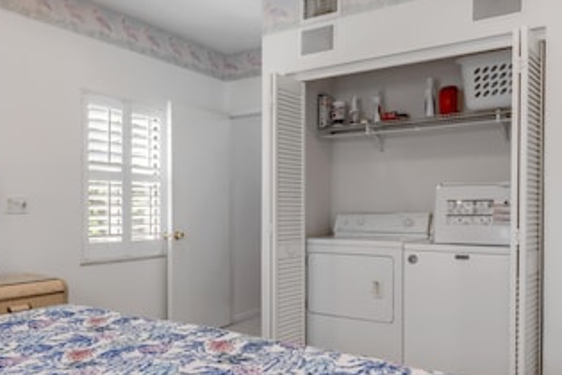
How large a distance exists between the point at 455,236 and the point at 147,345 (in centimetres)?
223

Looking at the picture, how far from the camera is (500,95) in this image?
340 cm

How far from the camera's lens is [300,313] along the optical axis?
3.70 meters

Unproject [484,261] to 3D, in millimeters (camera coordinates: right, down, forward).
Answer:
(1100, 418, 3193)

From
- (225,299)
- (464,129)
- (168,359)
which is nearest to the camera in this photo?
(168,359)

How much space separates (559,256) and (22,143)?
3.03 meters

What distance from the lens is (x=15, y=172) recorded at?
10.2 ft

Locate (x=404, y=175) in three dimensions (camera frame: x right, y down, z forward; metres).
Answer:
(0.84, -0.07, 4.03)

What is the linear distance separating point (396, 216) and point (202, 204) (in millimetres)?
1585

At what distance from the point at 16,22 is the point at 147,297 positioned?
2.10 meters

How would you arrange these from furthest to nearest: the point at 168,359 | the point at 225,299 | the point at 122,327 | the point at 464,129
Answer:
the point at 225,299 > the point at 464,129 > the point at 122,327 > the point at 168,359

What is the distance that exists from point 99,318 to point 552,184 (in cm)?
232

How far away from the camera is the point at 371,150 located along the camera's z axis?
4166 millimetres

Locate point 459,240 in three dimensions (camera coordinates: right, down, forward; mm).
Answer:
(1025, 319, 3384)

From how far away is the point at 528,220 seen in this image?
9.32ft

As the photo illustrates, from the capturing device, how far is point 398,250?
346 centimetres

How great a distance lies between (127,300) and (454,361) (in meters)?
2.19

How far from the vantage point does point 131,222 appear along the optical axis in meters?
3.93

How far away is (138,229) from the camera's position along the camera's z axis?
399 cm

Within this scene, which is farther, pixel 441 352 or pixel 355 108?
pixel 355 108

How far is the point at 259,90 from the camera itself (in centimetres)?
481

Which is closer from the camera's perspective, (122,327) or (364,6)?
(122,327)

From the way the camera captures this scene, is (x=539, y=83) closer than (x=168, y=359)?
No
